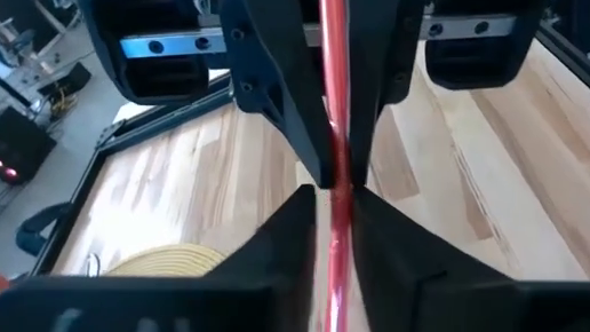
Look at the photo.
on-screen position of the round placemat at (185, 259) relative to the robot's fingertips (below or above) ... below
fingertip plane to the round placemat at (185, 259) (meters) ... 0.274
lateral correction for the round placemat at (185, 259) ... left
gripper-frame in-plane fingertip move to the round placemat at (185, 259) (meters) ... 0.155 to the left and 0.232 down
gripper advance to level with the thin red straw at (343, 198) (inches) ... 0.2
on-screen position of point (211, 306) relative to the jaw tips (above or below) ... below
